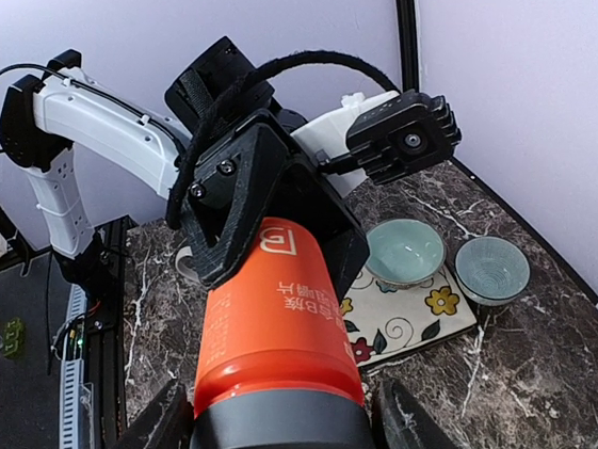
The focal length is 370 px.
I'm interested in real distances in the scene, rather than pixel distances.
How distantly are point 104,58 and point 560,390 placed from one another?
0.898 m

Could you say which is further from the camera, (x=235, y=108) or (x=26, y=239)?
(x=26, y=239)

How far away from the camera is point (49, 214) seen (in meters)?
0.432

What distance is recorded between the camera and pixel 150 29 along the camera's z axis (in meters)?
0.561

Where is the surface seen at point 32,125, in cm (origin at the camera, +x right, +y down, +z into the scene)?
(-27.5, -10.1, 29.8)

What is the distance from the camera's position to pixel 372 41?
2.359 ft

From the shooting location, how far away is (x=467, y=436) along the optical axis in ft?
1.168

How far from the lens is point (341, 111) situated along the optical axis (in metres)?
0.194

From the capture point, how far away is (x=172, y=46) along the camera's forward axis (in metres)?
0.596

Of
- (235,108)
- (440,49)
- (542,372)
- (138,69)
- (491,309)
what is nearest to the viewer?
(235,108)

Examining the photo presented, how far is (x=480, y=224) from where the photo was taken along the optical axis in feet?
1.926

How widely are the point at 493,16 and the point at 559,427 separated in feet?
1.995

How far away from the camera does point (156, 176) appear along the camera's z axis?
309 mm

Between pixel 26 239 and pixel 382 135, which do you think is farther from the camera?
pixel 26 239

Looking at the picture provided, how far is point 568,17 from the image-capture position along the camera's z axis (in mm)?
342

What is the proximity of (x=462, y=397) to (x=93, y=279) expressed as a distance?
599 mm

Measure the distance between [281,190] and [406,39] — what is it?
2.313 feet

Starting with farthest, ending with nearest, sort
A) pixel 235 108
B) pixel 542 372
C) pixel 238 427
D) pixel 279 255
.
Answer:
pixel 542 372, pixel 235 108, pixel 279 255, pixel 238 427

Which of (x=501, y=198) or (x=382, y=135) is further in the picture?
(x=501, y=198)

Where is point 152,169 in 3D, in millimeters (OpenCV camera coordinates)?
(-131, -49, 307)

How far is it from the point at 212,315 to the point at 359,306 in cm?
41.7

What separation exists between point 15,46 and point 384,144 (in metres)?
0.700

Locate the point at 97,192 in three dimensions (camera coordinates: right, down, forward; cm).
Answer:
(-45.2, -7.0, 73.3)
